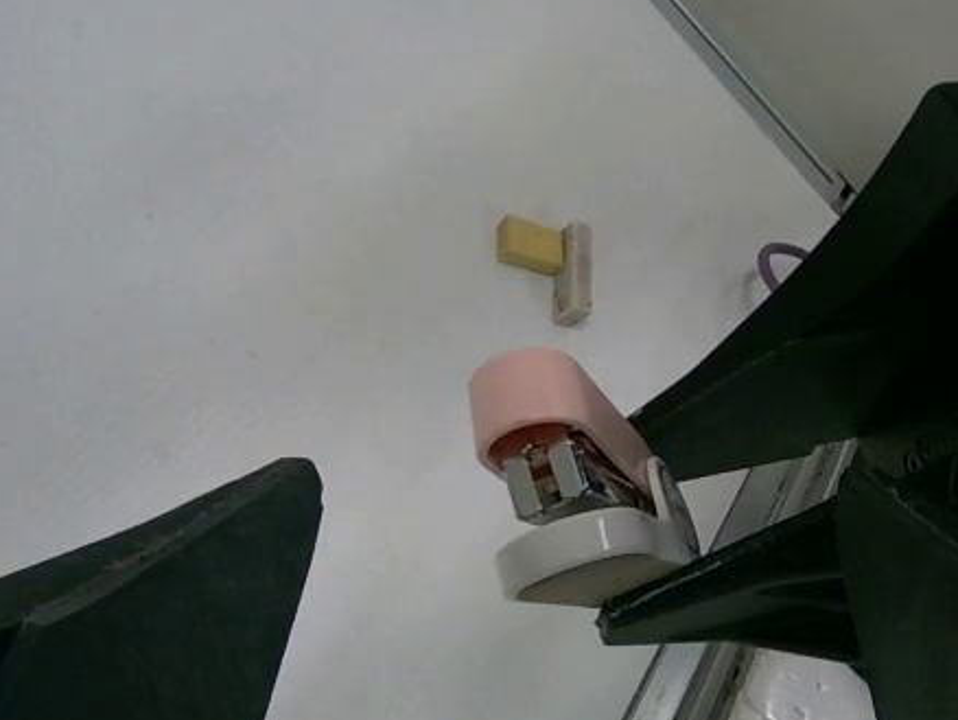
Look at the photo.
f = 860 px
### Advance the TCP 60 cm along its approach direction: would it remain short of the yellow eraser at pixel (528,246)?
Nope

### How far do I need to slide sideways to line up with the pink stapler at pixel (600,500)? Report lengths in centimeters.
0.5 cm to the right

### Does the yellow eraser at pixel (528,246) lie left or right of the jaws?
Left

